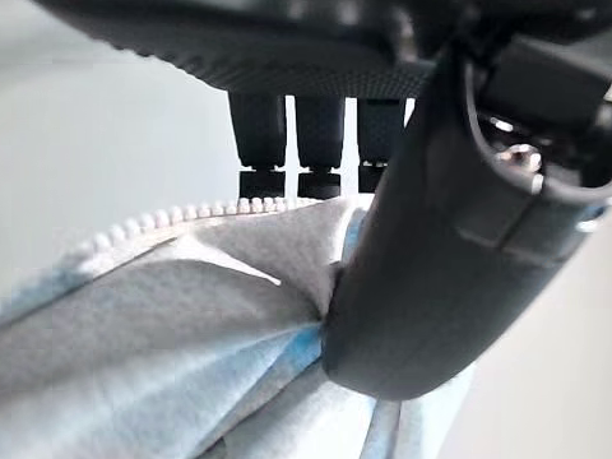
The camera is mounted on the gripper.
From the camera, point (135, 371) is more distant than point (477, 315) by 28 mm.
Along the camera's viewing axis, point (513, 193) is 48 mm out.
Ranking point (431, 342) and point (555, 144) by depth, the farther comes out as point (431, 342).
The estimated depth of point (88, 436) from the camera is 90 mm.
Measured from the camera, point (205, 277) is 101 mm away.
